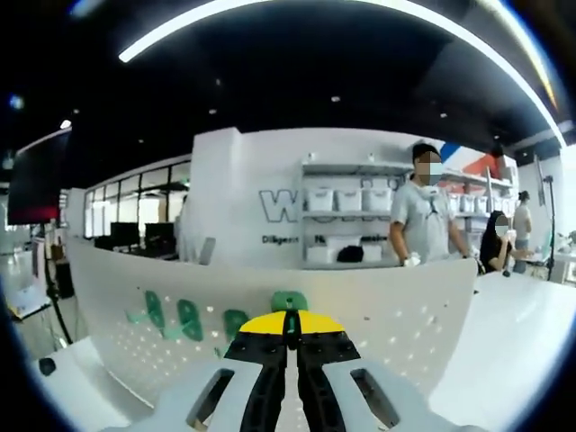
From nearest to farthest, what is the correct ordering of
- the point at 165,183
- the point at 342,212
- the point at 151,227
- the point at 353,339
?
the point at 353,339 < the point at 342,212 < the point at 151,227 < the point at 165,183

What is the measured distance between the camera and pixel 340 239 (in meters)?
2.380

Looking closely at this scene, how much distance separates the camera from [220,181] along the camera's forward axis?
252.3 cm

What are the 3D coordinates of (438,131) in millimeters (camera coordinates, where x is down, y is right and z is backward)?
(-1542, 2499, -2240)

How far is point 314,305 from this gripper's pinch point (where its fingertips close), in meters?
0.008

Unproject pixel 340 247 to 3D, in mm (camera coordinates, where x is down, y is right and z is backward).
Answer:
(294, 589, -2228)

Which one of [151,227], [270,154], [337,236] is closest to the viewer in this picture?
[337,236]

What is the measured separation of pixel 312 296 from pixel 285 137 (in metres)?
2.875

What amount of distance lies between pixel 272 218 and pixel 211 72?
2.095m

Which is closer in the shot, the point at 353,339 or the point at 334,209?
the point at 353,339

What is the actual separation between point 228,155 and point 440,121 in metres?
3.376

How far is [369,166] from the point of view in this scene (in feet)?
6.772

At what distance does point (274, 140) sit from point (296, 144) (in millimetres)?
336

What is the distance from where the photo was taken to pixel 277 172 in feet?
8.788

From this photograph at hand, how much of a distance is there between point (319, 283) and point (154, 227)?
379.5cm

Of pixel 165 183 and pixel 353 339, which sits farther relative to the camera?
pixel 165 183

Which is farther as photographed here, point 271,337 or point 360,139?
point 360,139

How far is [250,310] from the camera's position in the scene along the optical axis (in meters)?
0.136

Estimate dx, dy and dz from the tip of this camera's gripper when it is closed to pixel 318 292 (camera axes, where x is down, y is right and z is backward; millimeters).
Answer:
(-5, 8, -3)

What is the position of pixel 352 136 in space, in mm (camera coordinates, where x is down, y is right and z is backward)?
(-1293, 911, -2553)

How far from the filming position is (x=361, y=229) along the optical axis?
2.494 metres

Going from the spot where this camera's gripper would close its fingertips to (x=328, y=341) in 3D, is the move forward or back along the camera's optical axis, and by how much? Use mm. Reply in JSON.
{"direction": "back", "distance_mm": 55}

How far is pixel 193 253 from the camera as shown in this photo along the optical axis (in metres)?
2.448

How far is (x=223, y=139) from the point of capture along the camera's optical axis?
2.545 meters

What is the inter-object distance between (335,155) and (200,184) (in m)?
2.010

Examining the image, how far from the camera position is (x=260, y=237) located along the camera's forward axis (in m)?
2.687

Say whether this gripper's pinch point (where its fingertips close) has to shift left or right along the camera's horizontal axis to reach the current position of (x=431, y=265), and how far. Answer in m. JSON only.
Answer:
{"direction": "right", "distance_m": 0.103}
